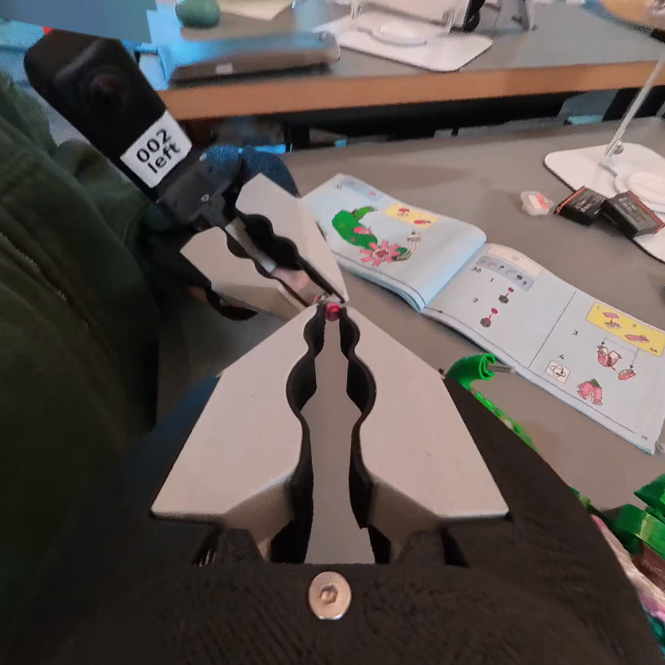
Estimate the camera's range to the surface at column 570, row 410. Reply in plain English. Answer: Along the camera's viewing axis, the surface at column 570, row 410 is 27.4cm out.
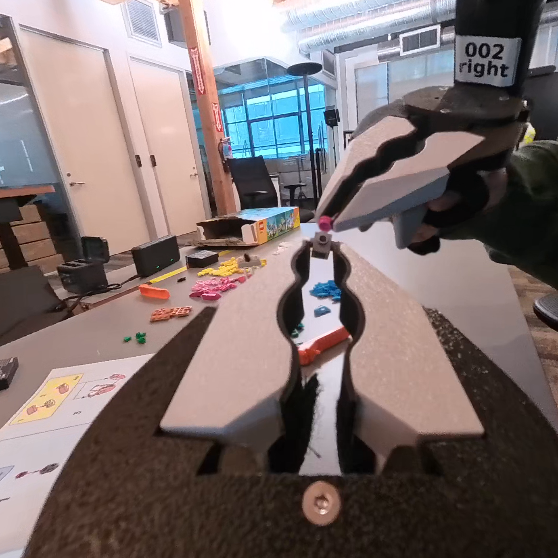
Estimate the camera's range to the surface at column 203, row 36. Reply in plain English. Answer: Along the camera's viewing axis, the surface at column 203, row 36 is 356.0cm out.
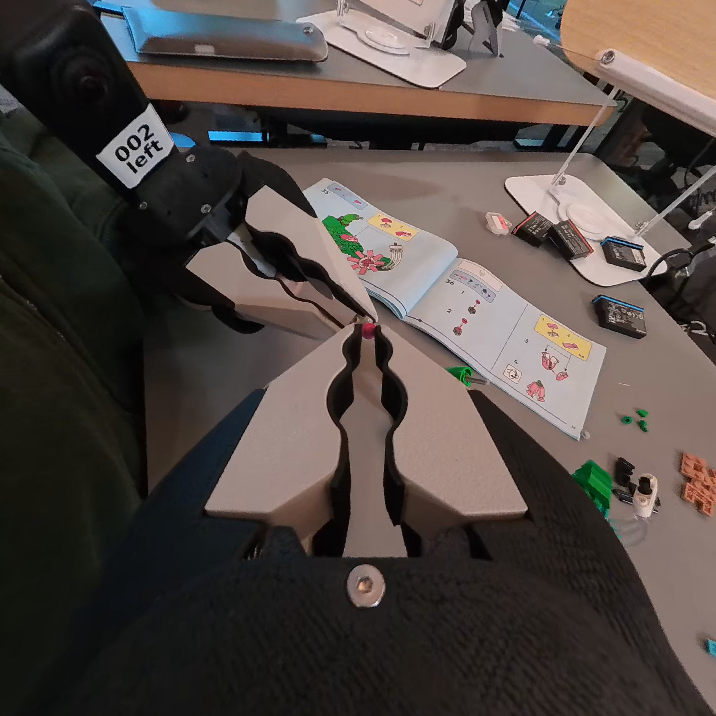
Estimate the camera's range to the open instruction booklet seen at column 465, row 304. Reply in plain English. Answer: Along the camera's viewing axis, the open instruction booklet seen at column 465, row 304 is 34.1cm out.
